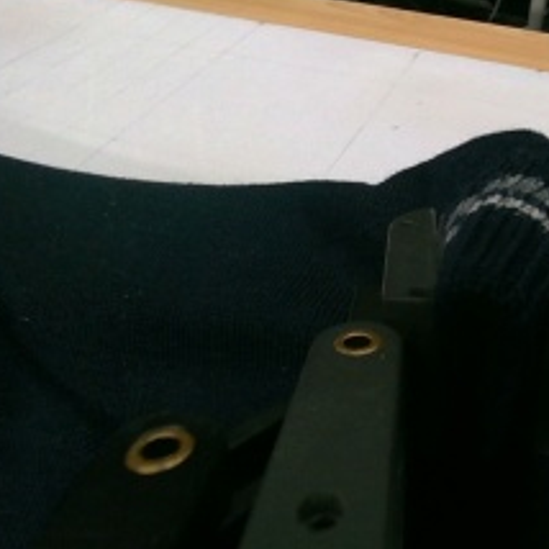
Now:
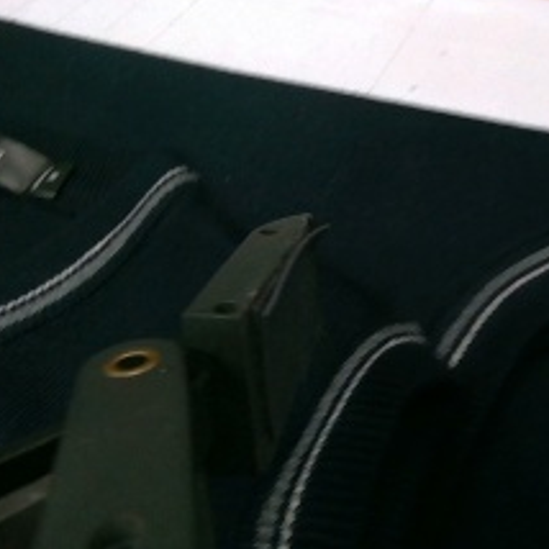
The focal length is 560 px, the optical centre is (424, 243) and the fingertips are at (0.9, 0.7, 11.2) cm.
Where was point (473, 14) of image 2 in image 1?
[444, 75]
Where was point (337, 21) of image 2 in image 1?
[332, 78]
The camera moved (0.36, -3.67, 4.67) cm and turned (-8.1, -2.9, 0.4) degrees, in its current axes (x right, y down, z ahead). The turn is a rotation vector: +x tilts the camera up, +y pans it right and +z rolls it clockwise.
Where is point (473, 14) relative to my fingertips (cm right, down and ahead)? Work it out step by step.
Same point in image 1: (444, 75)
Lens distortion: small
Without the rotation = (444, 75) rotated by (8.1, 2.9, -0.4) degrees = (473, -17)
Shift in y = -17 - 14 = -31 px
Pixels from centre = -17 - 243 = -260 px
Depth = (focal length · move down - pixels from centre · move ahead) / shift = (560 · (-3.67) - (-260) · 4.67) / (-31) = (-2055.2 - (-1214.2)) / (-31) = -841 / (-31) = 27.1 cm
Right of the camera = (x - centre x) · depth / focal length = (473 - 424) · 27.1 / 560 = 2.4 cm
Down from the camera = (y - centre y) · depth / focal length = (14 - 243) · 27.1 / 560 = -11.1 cm
Offset = (right, down, depth) - fingertips = (2.4, -11.1, 27.1) - (0.9, 0.7, 11.2) = (1.5, -11.8, 15.9) cm
Between the fingers? no
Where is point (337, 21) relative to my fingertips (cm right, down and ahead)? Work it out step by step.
Same point in image 1: (332, 78)
Lens distortion: small
Without the rotation = (332, 78) rotated by (8.1, 2.9, -0.4) degrees = (355, -10)
Shift in y = -10 - 21 = -31 px
Pixels from centre = -10 - 243 = -253 px
Depth = (focal length · move down - pixels from centre · move ahead) / shift = (560 · (-3.67) - (-253) · 4.67) / (-31) = (-2055.2 - (-1181.51)) / (-31) = -873.69 / (-31) = 28.2 cm
Right of the camera = (x - centre x) · depth / focal length = (337 - 424) · 28.2 / 560 = -4.4 cm
Down from the camera = (y - centre y) · depth / focal length = (21 - 243) · 28.2 / 560 = -11.2 cm
Offset = (right, down, depth) - fingertips = (-4.4, -11.2, 28.2) - (0.9, 0.7, 11.2) = (-5.3, -11.9, 17.0) cm
Between the fingers? no
